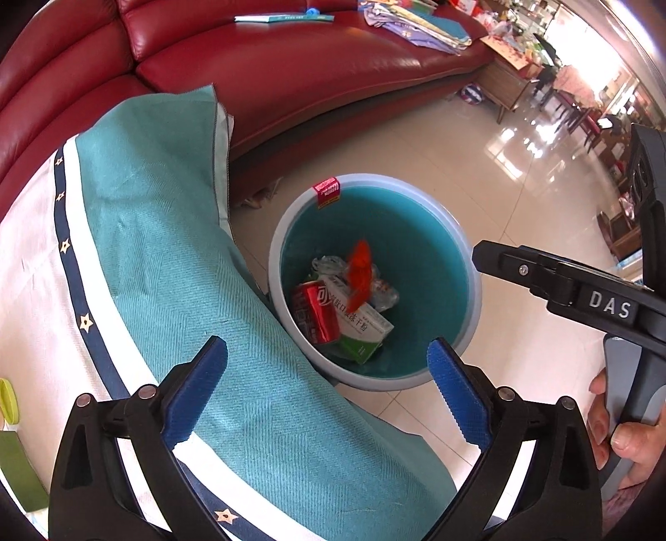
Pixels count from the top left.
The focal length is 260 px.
The distance between the lens and the spot at pixel x=320, y=83 is 17.1 inches.
The real-world distance between the spot at pixel x=407, y=309 and the spot at pixel x=264, y=127 is approximately 16.3 inches.
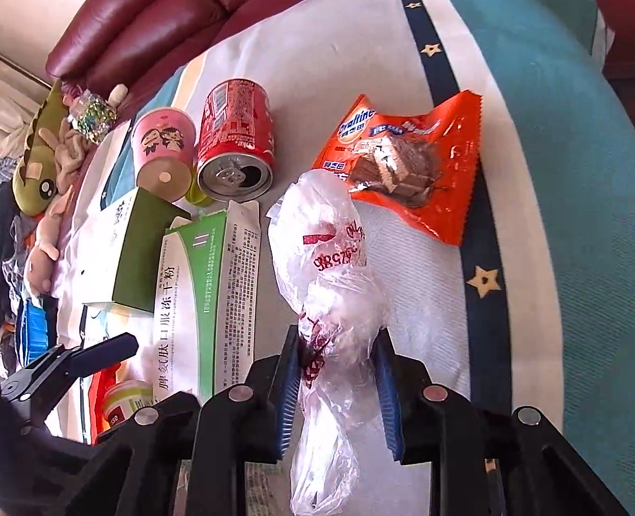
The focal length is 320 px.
The distance between the lens and the spot at pixel x=147, y=155 is 9.1 inches.
The real-world distance between the spot at pixel x=521, y=335 and the spot at pixel x=179, y=17 is approximately 44.3 inches.
